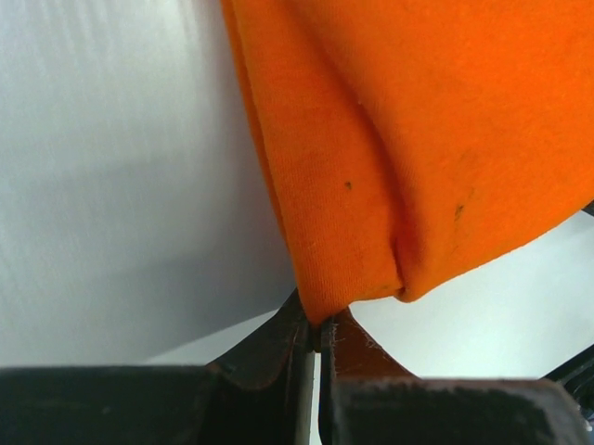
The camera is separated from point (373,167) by one hundred twenty-one millimetres.
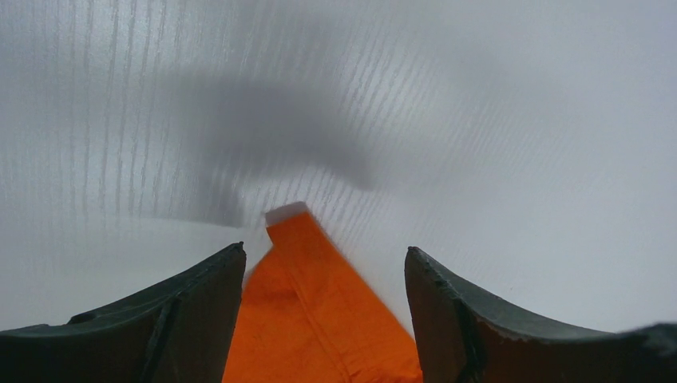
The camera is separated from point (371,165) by one hundred sixty millimetres.
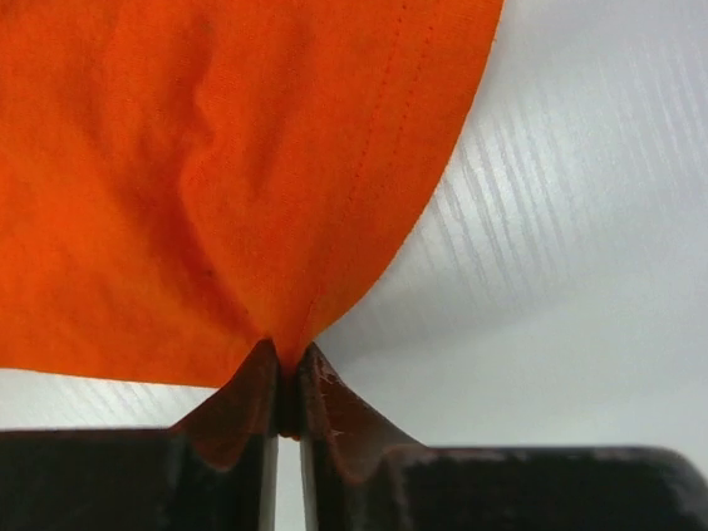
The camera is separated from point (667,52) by one hundred twenty-six millimetres.
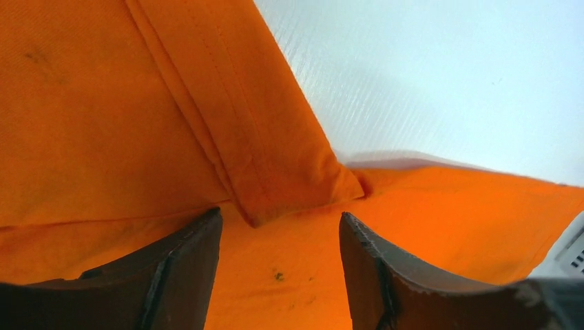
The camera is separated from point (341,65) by one hundred forty-two millimetres.
